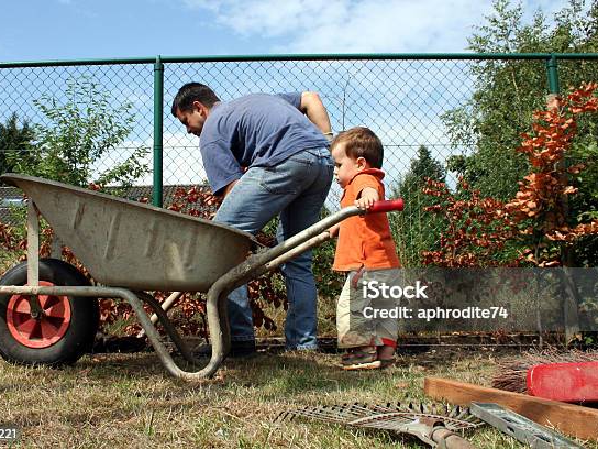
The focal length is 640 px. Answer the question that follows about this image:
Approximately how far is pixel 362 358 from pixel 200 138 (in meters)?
1.32

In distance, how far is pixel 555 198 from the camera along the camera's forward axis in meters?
3.71

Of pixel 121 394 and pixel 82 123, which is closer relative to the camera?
pixel 121 394

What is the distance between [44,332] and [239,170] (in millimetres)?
1154

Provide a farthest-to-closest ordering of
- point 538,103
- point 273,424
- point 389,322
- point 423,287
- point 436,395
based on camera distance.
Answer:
point 538,103 → point 423,287 → point 389,322 → point 436,395 → point 273,424

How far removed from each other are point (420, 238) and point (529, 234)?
768 millimetres

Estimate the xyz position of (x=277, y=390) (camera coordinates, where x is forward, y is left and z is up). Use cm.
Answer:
(240, 8, -62)

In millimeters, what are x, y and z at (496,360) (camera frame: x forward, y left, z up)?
(3370, -1041, -716)

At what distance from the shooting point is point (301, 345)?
3503mm

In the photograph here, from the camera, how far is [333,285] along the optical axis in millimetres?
4039

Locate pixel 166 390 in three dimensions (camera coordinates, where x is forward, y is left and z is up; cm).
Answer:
(236, 49, -62)

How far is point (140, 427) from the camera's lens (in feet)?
5.83

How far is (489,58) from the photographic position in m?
4.00

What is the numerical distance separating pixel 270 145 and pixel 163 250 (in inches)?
29.1

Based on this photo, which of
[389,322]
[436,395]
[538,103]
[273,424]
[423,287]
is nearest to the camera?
[273,424]

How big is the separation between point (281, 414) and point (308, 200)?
1.55 metres

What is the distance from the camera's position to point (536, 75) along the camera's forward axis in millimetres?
11553

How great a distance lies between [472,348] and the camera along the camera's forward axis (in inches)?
153

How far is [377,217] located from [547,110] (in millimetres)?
1419

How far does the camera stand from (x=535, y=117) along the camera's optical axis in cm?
375

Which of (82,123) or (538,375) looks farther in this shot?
(82,123)

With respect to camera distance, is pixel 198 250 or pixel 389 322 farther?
pixel 389 322

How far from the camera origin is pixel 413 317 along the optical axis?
414 cm
